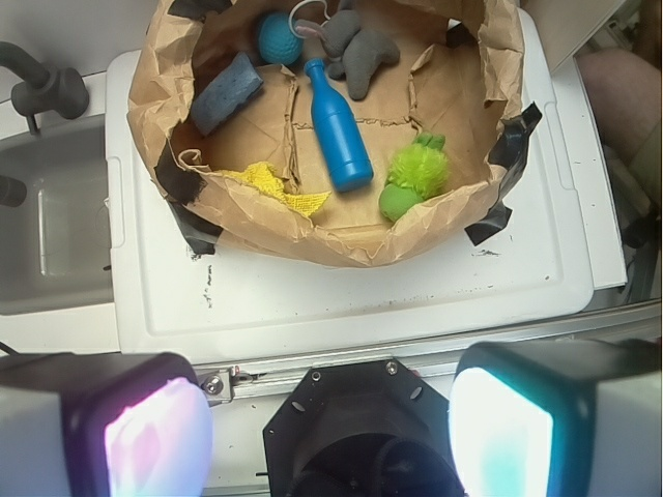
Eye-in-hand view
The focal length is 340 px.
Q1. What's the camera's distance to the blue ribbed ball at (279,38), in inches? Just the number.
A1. 10.4

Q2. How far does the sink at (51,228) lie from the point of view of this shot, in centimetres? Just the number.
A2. 38.2

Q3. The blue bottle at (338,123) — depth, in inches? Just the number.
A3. 10.3

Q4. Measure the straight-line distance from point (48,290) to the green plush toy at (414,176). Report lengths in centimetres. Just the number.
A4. 41.4

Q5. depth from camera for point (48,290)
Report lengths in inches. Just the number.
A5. 14.8

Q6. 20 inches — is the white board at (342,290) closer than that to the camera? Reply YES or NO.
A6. YES.

